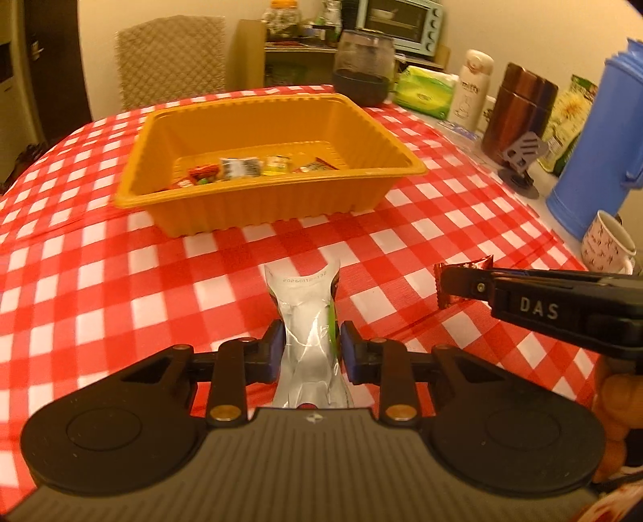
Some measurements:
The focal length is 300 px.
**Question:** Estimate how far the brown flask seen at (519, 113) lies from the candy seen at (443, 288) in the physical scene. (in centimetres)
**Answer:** Best guess: 43.5cm.

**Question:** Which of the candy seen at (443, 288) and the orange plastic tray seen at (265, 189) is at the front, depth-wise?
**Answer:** The candy, I think.

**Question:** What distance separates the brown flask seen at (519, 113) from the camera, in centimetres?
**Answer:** About 39.5cm.

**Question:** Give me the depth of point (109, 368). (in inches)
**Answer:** Around 6.4in.

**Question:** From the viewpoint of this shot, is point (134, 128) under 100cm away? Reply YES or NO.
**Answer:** YES

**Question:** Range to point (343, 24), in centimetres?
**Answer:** I'd say 103.5cm.

